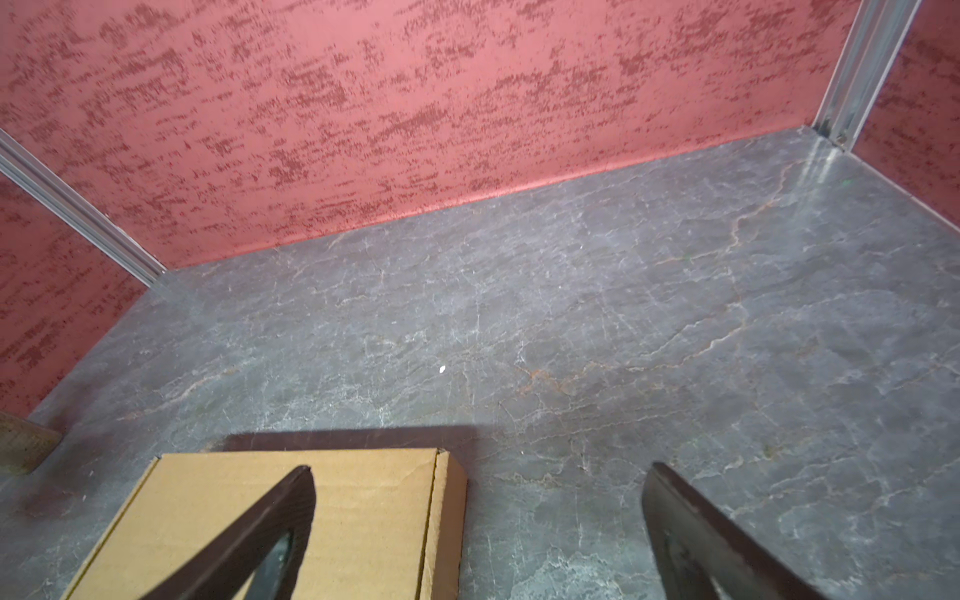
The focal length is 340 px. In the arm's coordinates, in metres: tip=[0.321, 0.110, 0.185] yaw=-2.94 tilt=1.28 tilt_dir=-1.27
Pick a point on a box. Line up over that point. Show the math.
Box: pixel (391, 496)
Spot straight below the gripper: (559, 580)
Error right in the picture: about -0.096 m
Error up in the picture: about 0.039 m
Picture right, in the arm's axes = (cos(yaw), sin(yaw)) = (cos(-2.94), sin(-2.94)) = (-0.980, -0.200)
Picture up, in the arm's axes = (-sin(yaw), cos(yaw)) = (0.200, -0.980)
Move = error right * picture right + error up * picture up = -0.096 * (-0.980, -0.200) + 0.039 * (0.200, -0.980) = (0.102, -0.019) m
New position = tip + move = (0.321, 0.110) + (0.102, -0.019) = (0.423, 0.091) m
Length of the move = sqrt(0.102^2 + (-0.019)^2) = 0.104 m
Already lined up (within 0.02 m)? 0.104 >= 0.02, so no
